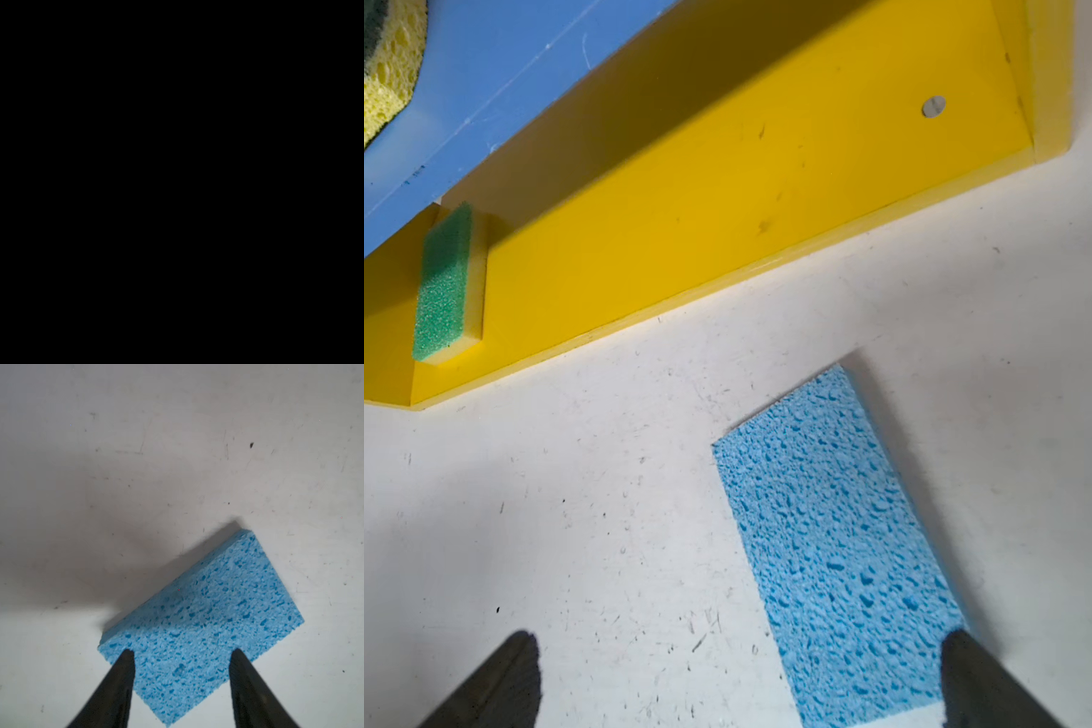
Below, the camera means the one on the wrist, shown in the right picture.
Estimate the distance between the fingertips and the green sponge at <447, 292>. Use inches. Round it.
15 inches from the fingertips.
